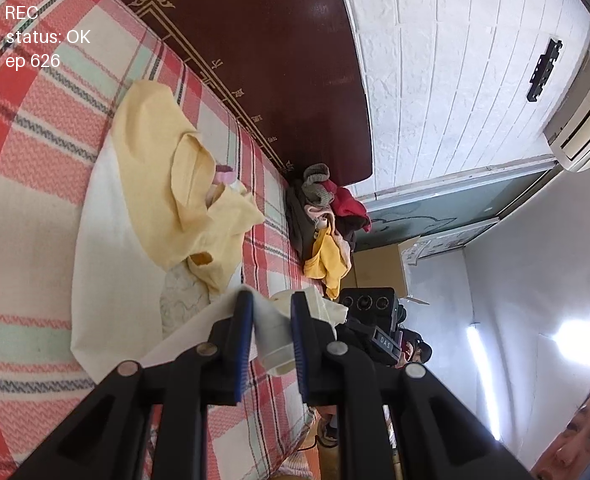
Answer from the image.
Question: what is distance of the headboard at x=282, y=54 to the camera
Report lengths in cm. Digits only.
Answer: 32.3

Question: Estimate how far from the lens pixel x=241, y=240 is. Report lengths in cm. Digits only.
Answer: 31.8

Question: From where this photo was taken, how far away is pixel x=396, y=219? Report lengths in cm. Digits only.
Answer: 129.1

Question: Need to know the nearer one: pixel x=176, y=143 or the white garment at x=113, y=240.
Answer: white garment at x=113, y=240

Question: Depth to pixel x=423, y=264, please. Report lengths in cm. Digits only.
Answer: 265.6

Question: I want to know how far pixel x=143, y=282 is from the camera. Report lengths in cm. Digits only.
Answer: 16.9

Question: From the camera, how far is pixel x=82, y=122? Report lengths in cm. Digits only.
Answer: 13.1

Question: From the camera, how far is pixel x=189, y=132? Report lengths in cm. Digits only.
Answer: 22.3

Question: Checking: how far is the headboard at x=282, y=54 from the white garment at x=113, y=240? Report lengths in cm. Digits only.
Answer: 35.0

